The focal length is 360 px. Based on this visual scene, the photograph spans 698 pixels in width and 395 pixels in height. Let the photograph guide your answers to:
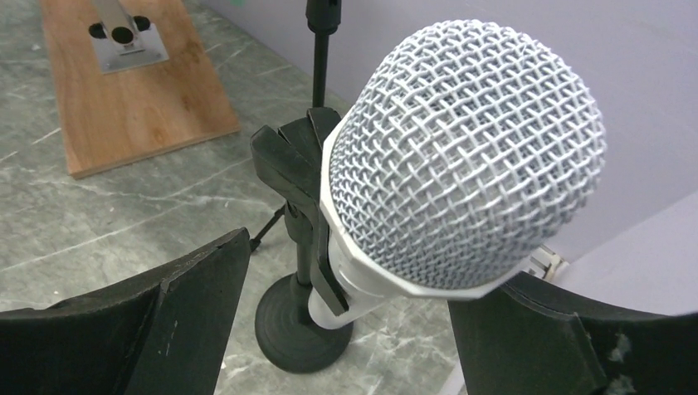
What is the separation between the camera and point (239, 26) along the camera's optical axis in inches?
26.15

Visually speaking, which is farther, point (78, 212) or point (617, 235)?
point (78, 212)

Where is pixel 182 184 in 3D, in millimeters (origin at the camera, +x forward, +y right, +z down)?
(485, -223, -17)

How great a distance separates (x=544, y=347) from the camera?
0.07 metres

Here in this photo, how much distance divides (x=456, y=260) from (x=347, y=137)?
3.0cm

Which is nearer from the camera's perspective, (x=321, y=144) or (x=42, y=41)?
(x=321, y=144)

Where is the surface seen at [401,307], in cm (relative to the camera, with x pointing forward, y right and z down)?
(43.2, 6.3, 13.2)

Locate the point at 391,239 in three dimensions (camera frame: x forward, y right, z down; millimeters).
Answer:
(63, 7, 7)

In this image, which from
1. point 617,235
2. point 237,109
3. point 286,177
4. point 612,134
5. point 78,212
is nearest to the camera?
point 286,177

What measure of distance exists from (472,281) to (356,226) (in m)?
0.02

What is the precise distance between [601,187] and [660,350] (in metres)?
0.43

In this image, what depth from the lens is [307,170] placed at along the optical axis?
0.14 metres

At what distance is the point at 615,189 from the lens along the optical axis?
0.38 metres

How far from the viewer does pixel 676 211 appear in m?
0.34

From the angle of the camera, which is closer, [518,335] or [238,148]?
[518,335]

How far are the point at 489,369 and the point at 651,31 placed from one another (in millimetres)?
334

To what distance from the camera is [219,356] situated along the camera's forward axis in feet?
0.40

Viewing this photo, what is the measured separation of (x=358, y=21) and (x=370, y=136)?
48.5cm

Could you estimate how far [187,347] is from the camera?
0.323 feet

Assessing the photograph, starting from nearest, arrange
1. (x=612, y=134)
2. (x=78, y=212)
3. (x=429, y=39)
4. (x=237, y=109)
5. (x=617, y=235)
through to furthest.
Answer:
1. (x=429, y=39)
2. (x=612, y=134)
3. (x=617, y=235)
4. (x=78, y=212)
5. (x=237, y=109)

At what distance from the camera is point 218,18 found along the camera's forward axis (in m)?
0.67

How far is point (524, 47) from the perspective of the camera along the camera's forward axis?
0.06 meters

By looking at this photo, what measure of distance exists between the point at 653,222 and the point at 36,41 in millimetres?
899
